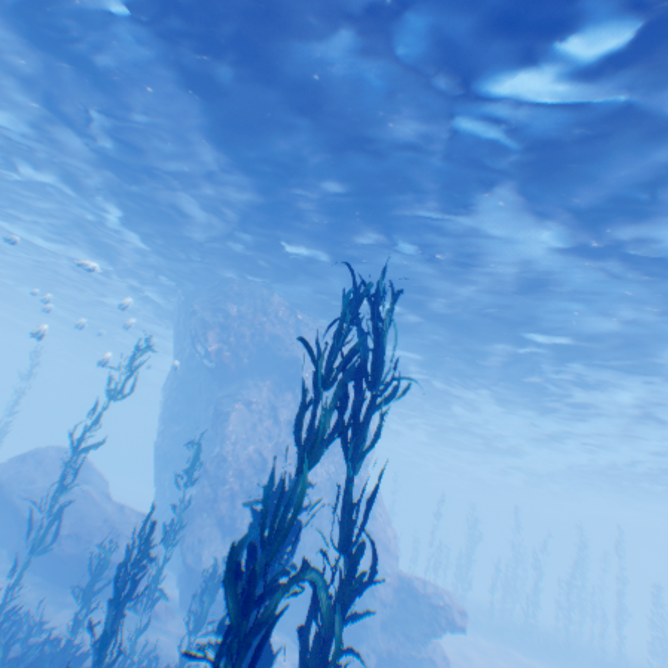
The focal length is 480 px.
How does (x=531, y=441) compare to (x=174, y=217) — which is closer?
(x=174, y=217)

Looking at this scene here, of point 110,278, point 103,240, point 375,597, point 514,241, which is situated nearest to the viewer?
point 514,241

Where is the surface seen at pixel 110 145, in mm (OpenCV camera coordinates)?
(-6939, -5927, 14349)

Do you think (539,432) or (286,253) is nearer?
(286,253)

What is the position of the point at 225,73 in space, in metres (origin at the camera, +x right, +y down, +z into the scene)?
(-2.48, -5.96, 10.28)

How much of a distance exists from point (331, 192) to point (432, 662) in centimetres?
1812

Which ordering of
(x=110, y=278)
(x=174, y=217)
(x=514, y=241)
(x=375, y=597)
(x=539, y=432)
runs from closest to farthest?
(x=514, y=241) → (x=174, y=217) → (x=375, y=597) → (x=110, y=278) → (x=539, y=432)

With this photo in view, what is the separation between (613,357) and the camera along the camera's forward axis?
18906 mm

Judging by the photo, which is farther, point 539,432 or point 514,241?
point 539,432

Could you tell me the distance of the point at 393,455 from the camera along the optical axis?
6971 cm

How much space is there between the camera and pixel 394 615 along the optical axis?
19.2m

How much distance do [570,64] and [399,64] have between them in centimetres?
311

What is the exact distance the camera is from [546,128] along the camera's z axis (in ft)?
30.6

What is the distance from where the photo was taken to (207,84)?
1075 centimetres

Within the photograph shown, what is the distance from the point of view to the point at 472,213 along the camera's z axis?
1267 cm

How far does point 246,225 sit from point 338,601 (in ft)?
44.7

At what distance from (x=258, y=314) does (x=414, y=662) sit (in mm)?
15197

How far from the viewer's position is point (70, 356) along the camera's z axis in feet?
215

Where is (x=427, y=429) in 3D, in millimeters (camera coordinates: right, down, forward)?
(8433, 8251, 43761)

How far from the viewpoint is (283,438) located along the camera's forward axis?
2080 cm

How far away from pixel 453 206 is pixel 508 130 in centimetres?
310

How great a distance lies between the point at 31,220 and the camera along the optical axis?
22307mm

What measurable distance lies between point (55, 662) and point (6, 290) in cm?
3517
